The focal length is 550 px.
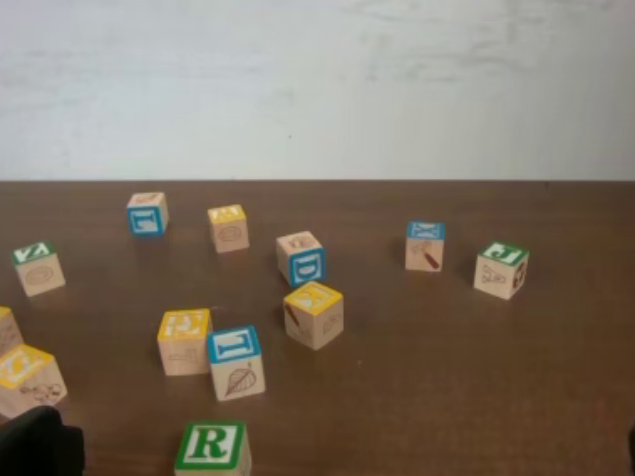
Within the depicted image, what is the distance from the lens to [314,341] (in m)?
0.372

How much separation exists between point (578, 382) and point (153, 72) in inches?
19.87

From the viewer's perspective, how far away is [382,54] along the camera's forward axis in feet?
1.846

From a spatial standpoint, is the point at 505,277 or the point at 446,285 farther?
the point at 446,285

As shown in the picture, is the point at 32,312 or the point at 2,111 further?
the point at 2,111

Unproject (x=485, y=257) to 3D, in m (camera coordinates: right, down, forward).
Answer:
(0.130, 0.015, 0.418)

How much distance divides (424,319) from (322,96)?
0.968ft

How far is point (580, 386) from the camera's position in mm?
335

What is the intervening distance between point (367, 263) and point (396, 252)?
0.033m

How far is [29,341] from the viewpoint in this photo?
15.64 inches

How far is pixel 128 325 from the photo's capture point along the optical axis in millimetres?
408

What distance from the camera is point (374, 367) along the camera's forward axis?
14.03 inches

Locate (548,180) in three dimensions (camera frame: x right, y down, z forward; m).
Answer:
(0.266, -0.066, 0.615)

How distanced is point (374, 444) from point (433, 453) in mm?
32

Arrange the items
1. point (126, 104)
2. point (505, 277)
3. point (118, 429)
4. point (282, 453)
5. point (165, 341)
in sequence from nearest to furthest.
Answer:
point (282, 453)
point (118, 429)
point (165, 341)
point (505, 277)
point (126, 104)

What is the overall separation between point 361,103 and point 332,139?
0.052m

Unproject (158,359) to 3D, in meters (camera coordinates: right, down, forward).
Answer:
(-0.109, 0.083, 0.374)

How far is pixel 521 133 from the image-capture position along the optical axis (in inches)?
23.32

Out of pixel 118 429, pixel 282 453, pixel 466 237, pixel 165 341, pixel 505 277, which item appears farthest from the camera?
pixel 466 237

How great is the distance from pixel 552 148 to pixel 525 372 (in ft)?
1.110

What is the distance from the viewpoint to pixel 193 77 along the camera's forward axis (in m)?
0.590

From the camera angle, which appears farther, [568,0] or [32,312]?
[568,0]

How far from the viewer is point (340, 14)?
0.548 meters
